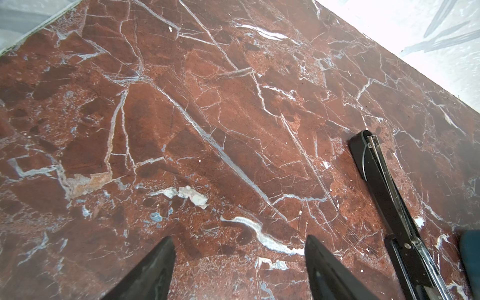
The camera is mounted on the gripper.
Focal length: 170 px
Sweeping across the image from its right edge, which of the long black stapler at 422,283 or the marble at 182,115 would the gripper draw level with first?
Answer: the long black stapler
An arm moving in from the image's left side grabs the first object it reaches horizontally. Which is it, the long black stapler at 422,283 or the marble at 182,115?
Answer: the marble
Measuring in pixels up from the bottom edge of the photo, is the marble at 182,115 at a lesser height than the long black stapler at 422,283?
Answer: no
